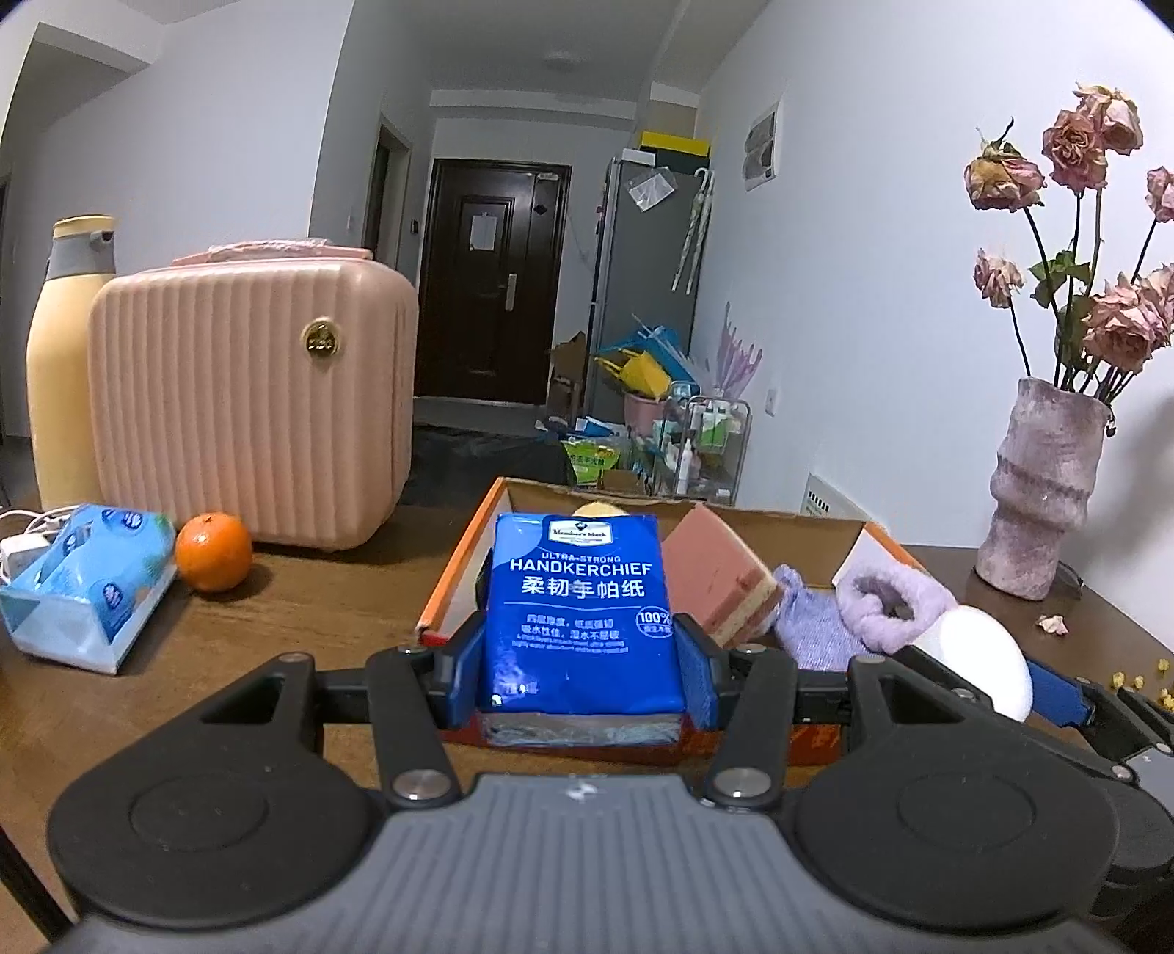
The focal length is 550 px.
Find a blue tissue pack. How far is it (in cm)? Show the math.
Location: (580, 650)
Opposite edges: (485, 628), (672, 630)
Span in pixels = √((672 - 485)² + (630 - 628)²) = 187 px
True span ≈ 4.8 cm
Distance = focal length × true span / span in pixels = 550 × 4.8 / 187 = 14.1 cm
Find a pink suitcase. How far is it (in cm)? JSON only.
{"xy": [250, 376], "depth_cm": 35.3}
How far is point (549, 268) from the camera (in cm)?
439.0
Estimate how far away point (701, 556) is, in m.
0.323
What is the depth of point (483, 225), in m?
4.212
